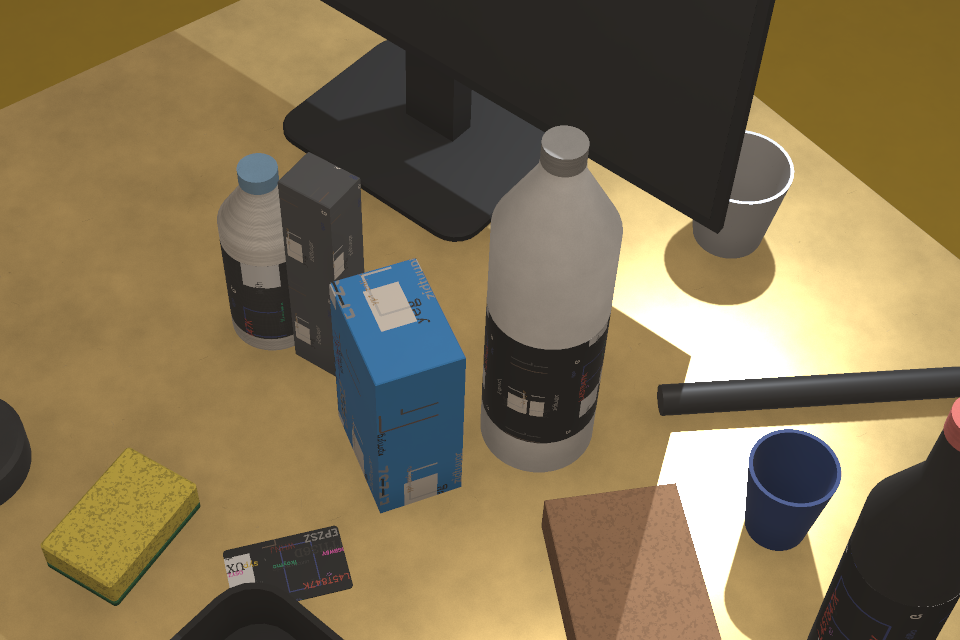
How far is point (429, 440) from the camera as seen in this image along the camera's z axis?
1.107m

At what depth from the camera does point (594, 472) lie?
3.893 ft

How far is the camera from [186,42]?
1.473 metres

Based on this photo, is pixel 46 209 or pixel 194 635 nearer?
pixel 194 635

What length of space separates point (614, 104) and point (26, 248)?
20.08 inches

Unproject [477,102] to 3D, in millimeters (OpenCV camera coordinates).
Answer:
(-2, -199, 1420)

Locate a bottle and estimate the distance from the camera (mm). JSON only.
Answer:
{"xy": [256, 256], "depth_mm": 1159}

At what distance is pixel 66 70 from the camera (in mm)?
2810

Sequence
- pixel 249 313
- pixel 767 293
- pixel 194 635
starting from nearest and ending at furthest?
pixel 194 635 < pixel 249 313 < pixel 767 293

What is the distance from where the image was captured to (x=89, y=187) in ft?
4.442

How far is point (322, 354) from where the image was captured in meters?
1.222

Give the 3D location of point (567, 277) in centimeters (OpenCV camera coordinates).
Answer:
(5.7, -2.7, 100.4)

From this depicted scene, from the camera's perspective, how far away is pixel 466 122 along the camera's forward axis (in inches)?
54.70

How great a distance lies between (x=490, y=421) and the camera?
1.168 m

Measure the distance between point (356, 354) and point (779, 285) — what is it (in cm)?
42.0

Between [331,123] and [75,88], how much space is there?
0.244m

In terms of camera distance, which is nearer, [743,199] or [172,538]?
[172,538]

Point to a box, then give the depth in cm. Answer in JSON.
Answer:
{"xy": [398, 383], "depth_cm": 103.8}

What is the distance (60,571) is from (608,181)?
1.895ft
